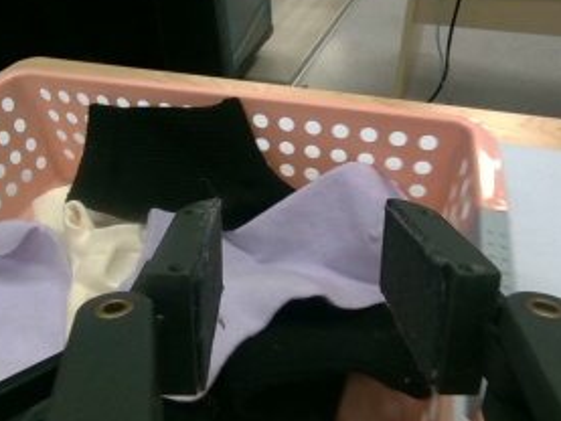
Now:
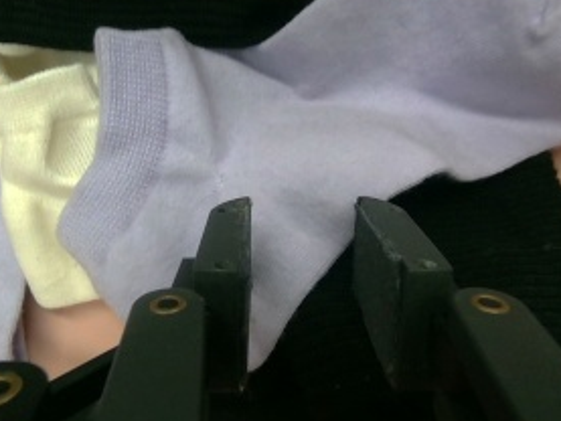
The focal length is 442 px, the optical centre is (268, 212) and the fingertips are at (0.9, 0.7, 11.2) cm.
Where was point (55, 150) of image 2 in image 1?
[112, 267]
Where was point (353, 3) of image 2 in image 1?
[287, 214]
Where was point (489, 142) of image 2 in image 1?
[359, 294]
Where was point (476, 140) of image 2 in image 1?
[353, 292]
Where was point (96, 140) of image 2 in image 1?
[135, 265]
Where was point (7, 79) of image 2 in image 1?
[96, 227]
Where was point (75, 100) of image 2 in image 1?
[132, 241]
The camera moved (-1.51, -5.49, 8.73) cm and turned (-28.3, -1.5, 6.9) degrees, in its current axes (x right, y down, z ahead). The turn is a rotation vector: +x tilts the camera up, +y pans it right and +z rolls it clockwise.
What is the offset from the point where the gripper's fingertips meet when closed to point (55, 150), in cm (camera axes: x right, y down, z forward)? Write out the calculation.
In image 1: (112, 267)
Lens distortion: small
Without the rotation = (112, 267) rotated by (28.3, 1.5, -6.9) degrees = (111, 61)
Parallax in y = 61 - 150 = -89 px
Pixels from centre = 61 - 212 = -151 px
Depth = (focal length * move down - pixels from centre * move ahead) / parallax = (442 * (-5.49) - (-151) * 8.73) / (-89) = (-2426.58 - (-1318.23)) / (-89) = -1108.35 / (-89) = 12.5 cm
Right of the camera = (x - centre x) * depth / focal length = (55 - 268) * 12.5 / 442 = -6.0 cm
Down from the camera = (y - centre y) * depth / focal length = (150 - 212) * 12.5 / 442 = -1.8 cm
Offset = (right, down, depth) - fingertips = (-6.0, -1.8, 12.5) - (0.9, 0.7, 11.2) = (-6.9, -2.5, 1.3) cm
Between the fingers? no
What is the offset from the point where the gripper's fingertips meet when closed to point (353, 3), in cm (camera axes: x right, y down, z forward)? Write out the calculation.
In image 1: (287, 214)
Lens distortion: small
Without the rotation = (287, 214) rotated by (28.3, 1.5, -6.9) degrees = (288, -27)
Parallax in x = 288 - 353 = -65 px
Pixels from centre = 288 - 268 = 20 px
Depth = (focal length * move right - pixels from centre * move ahead) / parallax = (442 * (-1.51) - 20 * 8.73) / (-65) = (-667.42 - 174.6) / (-65) = -842.02 / (-65) = 13.0 cm
Right of the camera = (x - centre x) * depth / focal length = (353 - 268) * 13.0 / 442 = 2.5 cm
Down from the camera = (y - centre y) * depth / focal length = (3 - 212) * 13.0 / 442 = -6.1 cm
Offset = (right, down, depth) - fingertips = (2.5, -6.1, 13.0) - (0.9, 0.7, 11.2) = (1.6, -6.8, 1.8) cm
Between the fingers? no
